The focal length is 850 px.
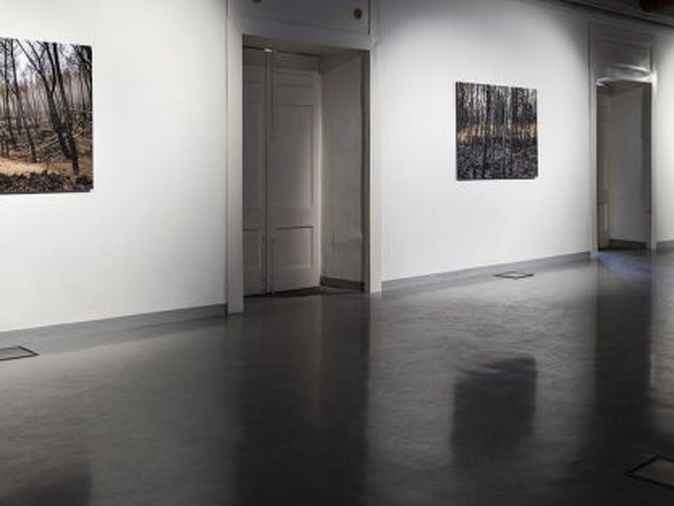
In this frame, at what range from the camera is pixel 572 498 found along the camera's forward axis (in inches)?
133

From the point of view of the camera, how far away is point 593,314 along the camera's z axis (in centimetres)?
735

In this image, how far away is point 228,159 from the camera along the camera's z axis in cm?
746

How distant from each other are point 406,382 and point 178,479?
6.22ft

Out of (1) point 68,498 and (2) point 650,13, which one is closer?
(1) point 68,498

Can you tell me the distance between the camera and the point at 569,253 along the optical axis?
11.1m

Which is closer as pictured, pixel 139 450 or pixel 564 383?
pixel 139 450

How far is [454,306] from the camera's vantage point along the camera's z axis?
7.88 metres

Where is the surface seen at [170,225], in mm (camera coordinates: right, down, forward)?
(-1389, -235, 7131)

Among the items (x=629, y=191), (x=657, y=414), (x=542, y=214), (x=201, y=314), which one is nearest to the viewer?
(x=657, y=414)

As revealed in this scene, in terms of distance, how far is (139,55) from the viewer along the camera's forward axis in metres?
6.83

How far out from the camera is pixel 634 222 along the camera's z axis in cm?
1254

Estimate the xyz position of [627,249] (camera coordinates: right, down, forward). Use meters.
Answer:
(4.34, -0.05, 12.50)

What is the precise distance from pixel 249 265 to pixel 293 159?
1211mm

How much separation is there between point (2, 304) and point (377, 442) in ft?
11.2

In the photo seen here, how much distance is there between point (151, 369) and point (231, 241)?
2.13 m

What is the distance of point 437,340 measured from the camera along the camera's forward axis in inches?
252

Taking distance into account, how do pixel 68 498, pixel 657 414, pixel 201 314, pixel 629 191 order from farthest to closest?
1. pixel 629 191
2. pixel 201 314
3. pixel 657 414
4. pixel 68 498

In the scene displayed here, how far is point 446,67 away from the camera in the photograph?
9260 millimetres

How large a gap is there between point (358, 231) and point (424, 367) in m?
3.32

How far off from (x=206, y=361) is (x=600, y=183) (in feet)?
28.5

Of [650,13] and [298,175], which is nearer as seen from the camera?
[298,175]

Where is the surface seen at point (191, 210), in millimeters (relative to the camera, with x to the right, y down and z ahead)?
(-1237, -363, 7256)
